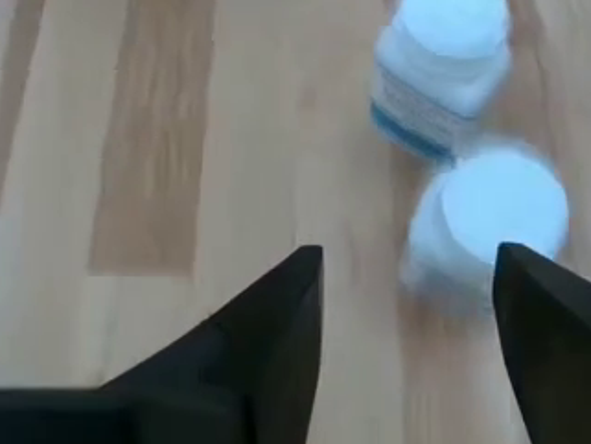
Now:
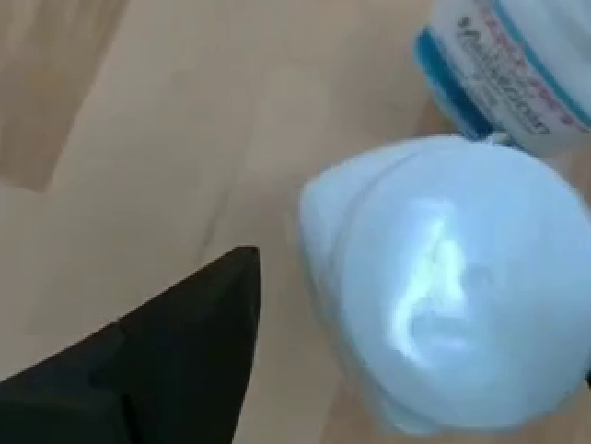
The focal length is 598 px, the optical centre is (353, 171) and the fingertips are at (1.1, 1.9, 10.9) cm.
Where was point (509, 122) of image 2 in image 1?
[434, 136]
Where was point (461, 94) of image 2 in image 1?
[404, 132]
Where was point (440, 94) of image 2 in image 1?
[394, 137]
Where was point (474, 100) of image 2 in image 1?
[412, 132]
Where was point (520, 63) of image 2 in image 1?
[420, 102]
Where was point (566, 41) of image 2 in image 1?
[434, 82]
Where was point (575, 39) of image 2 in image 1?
[437, 79]
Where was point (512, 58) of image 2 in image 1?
[415, 100]
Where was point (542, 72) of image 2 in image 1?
[432, 102]
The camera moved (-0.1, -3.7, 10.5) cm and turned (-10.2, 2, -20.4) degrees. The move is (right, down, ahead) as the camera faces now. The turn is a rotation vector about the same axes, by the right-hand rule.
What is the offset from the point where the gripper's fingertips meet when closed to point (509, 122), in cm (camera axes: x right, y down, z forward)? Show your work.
Same point in image 1: (434, 136)
Lens distortion: small
Corrected for the turn = (434, 136) rotated by (10.2, -2, 20.4) degrees = (441, 57)
Disparity in x = 441 - 509 = -68 px
Pixels from centre = 441 - 353 = 88 px
Depth = (focal length * move right - pixels from centre * move ahead) / disparity = (598 * (-0.1) - 88 * 10.5) / (-68) = (-59.8 - 924) / (-68) = -983.8 / (-68) = 14.5 cm
Right of the camera = (x - centre x) * depth / focal length = (509 - 353) * 14.5 / 598 = 3.8 cm
Down from the camera = (y - centre y) * depth / focal length = (122 - 171) * 14.5 / 598 = -1.2 cm
Offset = (right, down, depth) - fingertips = (3.8, -1.2, 14.5) - (1.1, 1.9, 10.9) = (2.7, -3.1, 3.6) cm
Would closing now pinch that exact spot? no
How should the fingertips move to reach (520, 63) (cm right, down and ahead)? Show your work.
Same point in image 1: (420, 102)
Lens distortion: small
Corrected for the turn = (420, 102) rotated by (10.2, -2, 20.4) degrees = (441, 19)
Disparity in x = 441 - 520 = -79 px
Pixels from centre = 441 - 353 = 88 px
Depth = (focal length * move right - pixels from centre * move ahead) / disparity = (598 * (-0.1) - 88 * 10.5) / (-79) = (-59.8 - 924) / (-79) = -983.8 / (-79) = 12.5 cm
Right of the camera = (x - centre x) * depth / focal length = (520 - 353) * 12.5 / 598 = 3.5 cm
Down from the camera = (y - centre y) * depth / focal length = (63 - 171) * 12.5 / 598 = -2.3 cm
Offset = (right, down, depth) - fingertips = (3.5, -2.3, 12.5) - (1.1, 1.9, 10.9) = (2.4, -4.2, 1.6) cm
Would closing now pinch that exact spot? no
